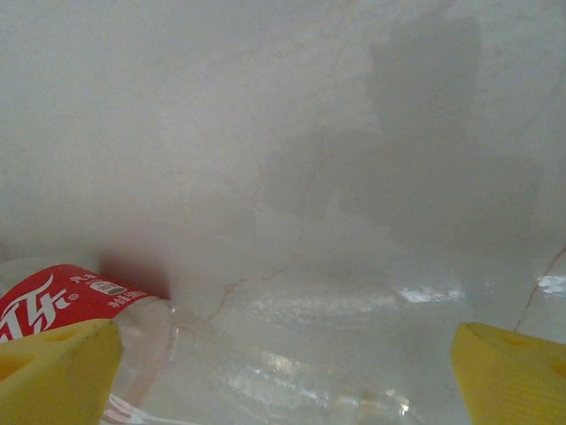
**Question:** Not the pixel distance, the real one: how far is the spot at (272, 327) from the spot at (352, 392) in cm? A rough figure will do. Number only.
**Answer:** 4

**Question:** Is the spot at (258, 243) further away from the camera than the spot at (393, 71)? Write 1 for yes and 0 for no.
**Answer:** 1

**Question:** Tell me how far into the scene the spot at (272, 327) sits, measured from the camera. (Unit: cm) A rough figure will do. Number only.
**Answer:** 15

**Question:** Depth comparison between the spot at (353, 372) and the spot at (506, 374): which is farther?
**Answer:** spot at (353, 372)

